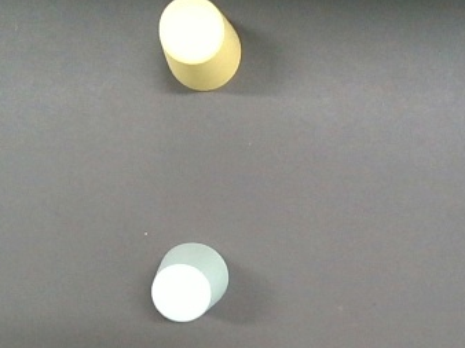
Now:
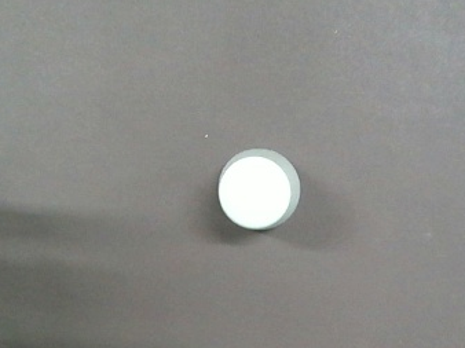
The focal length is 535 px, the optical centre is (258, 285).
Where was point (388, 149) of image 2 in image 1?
[301, 238]
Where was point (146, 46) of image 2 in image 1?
[90, 160]
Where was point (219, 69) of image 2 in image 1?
[153, 178]
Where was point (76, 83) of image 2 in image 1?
[32, 193]
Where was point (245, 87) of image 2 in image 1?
[176, 192]
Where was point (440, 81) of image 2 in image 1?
[342, 181]
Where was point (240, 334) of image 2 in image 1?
out of view
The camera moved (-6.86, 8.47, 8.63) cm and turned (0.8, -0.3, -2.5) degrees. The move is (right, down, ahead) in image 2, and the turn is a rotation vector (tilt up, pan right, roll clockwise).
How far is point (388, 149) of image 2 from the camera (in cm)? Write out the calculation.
Match in image 1: (301, 238)
Lens distortion: small
Corrected for the turn = (301, 238) rotated by (-0.8, 0.3, 2.5) degrees = (306, 247)
Parallax in y = 247 - 149 = 98 px
Pixels from centre = 247 - 285 = -38 px
Depth = (focal length * move down - pixels from centre * move ahead) / parallax = (535 * 8.47 - (-38) * 8.63) / 98 = (4531.45 - (-327.94)) / 98 = 4859.39 / 98 = 49.6 cm
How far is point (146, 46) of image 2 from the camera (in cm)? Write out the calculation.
Match in image 1: (90, 160)
Lens distortion: small
Corrected for the turn = (90, 160) rotated by (-0.8, 0.3, 2.5) degrees = (99, 161)
Parallax in y = 161 - 46 = 115 px
Pixels from centre = 161 - 285 = -124 px
Depth = (focal length * move down - pixels from centre * move ahead) / parallax = (535 * 8.47 - (-124) * 8.63) / 115 = (4531.45 - (-1070.12)) / 115 = 5601.57 / 115 = 48.7 cm
